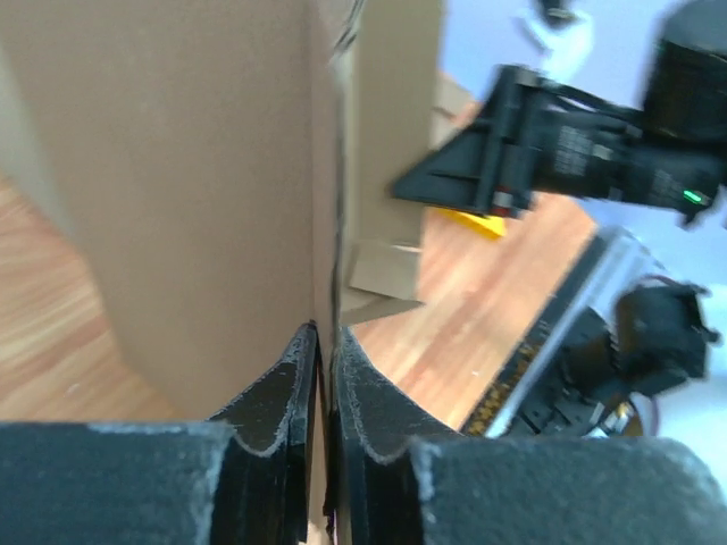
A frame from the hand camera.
What's the depth of pixel (88,517) in this frame? In mm, please. No need to be exact. Say it as you would aloud.

Twenty-nine millimetres.

How much distance separates the camera from pixel (665,260)? In mm, please. No need to be exact. Say it as you would aloud.

Seven hundred fifty-eight millimetres.

How far into the scene is pixel (161,28), counting from the camera? In mm, please. No need to be exact. Say it as you would aloud.

One hundred fifty-six millimetres.

What distance separates pixel (432,249) from pixel (441,193)? In mm, please. No need to be exact. Say it as you would aloud.

Two hundred five millimetres.

If you stretched a string from pixel (88,517) straight to pixel (665,260), how long would it be? In mm, please. No need to be exact. Say it as you would aloud.

Eight hundred sixty-five millimetres.

Pixel (175,130) and pixel (441,193): which one is nearer to the camera?

Pixel (175,130).

